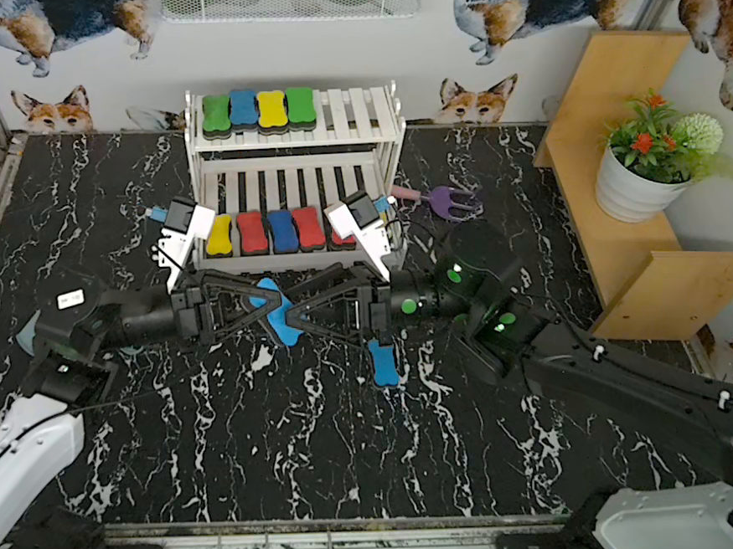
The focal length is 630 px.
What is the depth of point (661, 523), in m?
0.570
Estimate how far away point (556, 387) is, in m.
0.569
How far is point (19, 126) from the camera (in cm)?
127.2
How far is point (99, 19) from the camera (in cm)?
108.2
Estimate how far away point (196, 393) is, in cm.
90.3
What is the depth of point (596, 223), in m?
1.010
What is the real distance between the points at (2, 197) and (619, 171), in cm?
105.1
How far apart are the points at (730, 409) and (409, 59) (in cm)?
81.1
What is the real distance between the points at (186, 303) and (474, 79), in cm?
82.9
